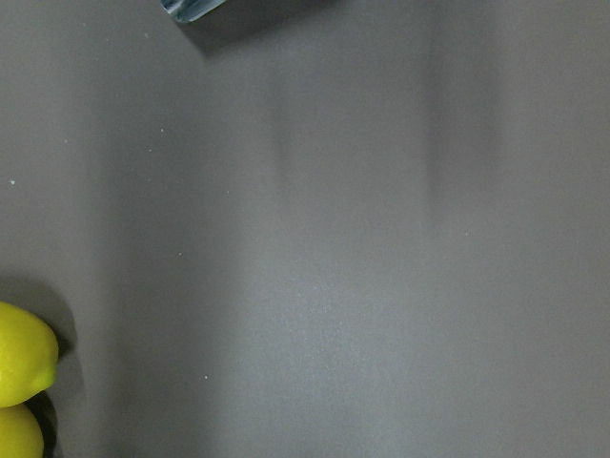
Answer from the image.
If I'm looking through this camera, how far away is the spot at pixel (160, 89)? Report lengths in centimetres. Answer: 30.2
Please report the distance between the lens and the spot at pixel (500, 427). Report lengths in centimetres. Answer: 31.7
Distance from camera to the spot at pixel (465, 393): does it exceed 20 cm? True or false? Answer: true
